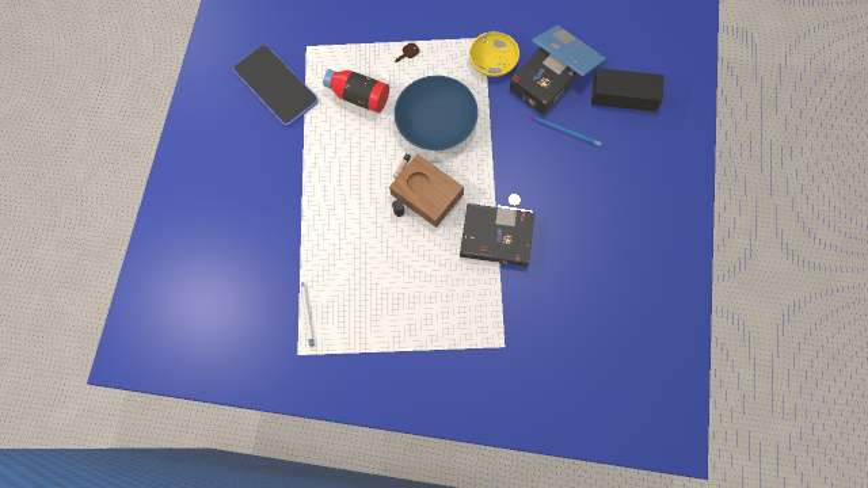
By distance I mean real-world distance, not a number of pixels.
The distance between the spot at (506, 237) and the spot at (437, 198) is 12.4 centimetres.
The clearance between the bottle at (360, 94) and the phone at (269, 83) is 2.2 centimetres.
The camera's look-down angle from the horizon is 73 deg.
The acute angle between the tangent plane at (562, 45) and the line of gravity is 60 deg.
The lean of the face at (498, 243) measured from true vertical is 90 deg.
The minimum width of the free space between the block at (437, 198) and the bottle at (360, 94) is 10.7 centimetres.
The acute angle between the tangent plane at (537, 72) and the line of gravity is 90 deg.
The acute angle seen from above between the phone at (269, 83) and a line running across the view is 48 deg.
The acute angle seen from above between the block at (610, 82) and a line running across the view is 8 deg.
